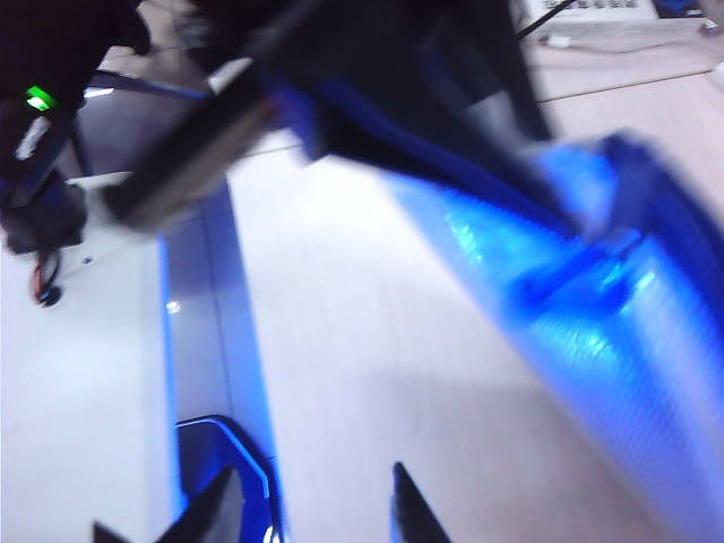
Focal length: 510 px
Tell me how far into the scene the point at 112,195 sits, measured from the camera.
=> Estimated at 12.9 centimetres.
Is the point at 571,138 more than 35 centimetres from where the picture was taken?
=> Yes
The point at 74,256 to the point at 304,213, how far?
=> Just about 18.7 centimetres.
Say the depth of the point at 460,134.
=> Close to 12.6 centimetres.
